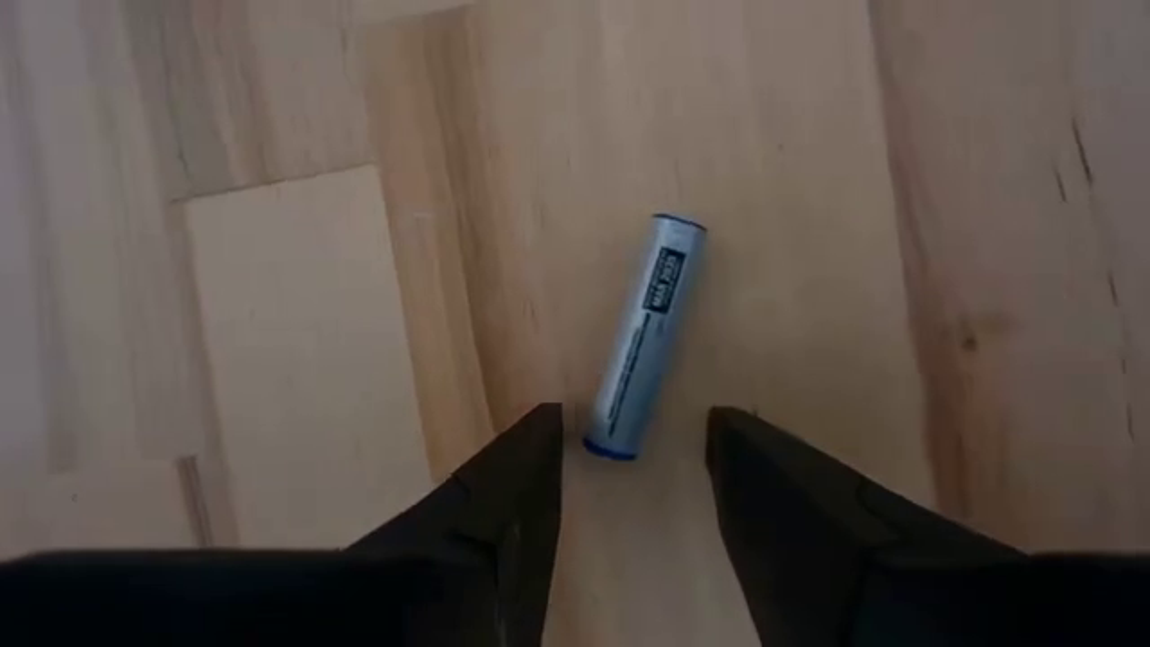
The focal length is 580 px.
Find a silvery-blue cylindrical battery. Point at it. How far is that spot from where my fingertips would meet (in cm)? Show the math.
Where the fingertips would meet: pixel (633, 430), depth ≈ 11.0 cm
Silvery-blue cylindrical battery: pixel (649, 338), depth ≈ 9.8 cm
Forward = object depth − fingertip depth = 9.8 − 11.0 = -1.2 cm
Right of the fingertips ≈ 0.2 cm
Down from the fingertips ≈ -1.7 cm
Total distance = √(forward² + right² + down²) = √((-1.2)² + 0.2² + (-1.7)²) = 2.1 cm
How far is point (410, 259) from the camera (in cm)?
10.5
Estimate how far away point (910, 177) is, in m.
0.10
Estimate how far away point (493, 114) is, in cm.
10.1
